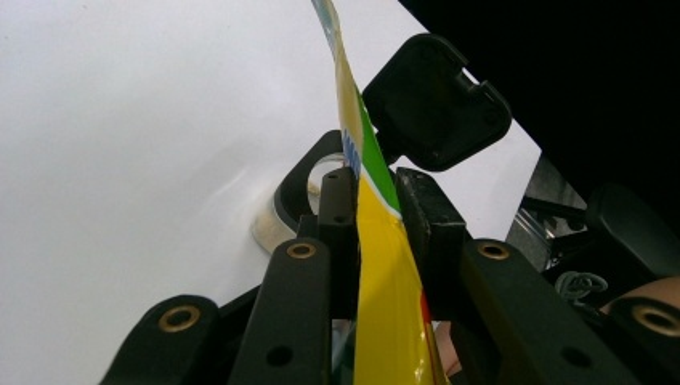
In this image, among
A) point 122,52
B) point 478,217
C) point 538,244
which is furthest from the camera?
point 538,244

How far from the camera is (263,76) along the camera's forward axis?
1.026 feet

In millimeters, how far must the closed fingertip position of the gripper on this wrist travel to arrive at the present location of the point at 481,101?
106

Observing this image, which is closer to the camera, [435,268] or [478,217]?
[435,268]

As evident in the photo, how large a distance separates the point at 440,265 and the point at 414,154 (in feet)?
0.51

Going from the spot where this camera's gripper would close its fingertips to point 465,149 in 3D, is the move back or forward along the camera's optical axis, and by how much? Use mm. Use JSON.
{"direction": "forward", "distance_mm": 93}

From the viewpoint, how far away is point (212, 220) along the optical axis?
254 mm

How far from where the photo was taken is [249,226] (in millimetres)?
265

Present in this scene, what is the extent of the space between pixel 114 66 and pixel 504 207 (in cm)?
39.5

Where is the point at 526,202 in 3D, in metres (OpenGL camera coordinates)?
(0.763, -0.041, -1.418)

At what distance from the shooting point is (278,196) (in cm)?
20.1

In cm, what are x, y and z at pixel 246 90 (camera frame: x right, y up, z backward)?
(-8.1, 8.8, -30.0)

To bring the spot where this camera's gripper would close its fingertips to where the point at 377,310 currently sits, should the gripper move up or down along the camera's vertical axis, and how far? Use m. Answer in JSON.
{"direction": "down", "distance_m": 0.021}

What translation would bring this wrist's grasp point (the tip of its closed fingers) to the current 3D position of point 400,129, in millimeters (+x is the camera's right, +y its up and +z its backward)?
(28, 42, -107)

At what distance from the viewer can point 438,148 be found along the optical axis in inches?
8.45

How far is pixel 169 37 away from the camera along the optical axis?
285 mm

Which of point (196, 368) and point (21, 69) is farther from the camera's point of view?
point (21, 69)

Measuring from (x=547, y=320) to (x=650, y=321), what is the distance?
0.075 feet

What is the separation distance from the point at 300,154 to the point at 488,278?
251mm

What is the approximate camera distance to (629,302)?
0.216ft

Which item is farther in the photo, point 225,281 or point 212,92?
point 212,92

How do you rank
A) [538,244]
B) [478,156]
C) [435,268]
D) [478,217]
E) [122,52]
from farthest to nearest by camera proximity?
[538,244] > [478,156] > [478,217] > [122,52] > [435,268]

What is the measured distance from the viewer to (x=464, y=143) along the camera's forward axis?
0.664 feet

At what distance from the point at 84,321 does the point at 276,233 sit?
125 millimetres

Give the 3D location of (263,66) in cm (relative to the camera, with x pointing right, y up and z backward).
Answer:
(-6.9, 11.5, -31.6)

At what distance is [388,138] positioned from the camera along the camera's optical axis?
0.751ft

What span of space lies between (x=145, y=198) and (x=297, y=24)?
224 millimetres
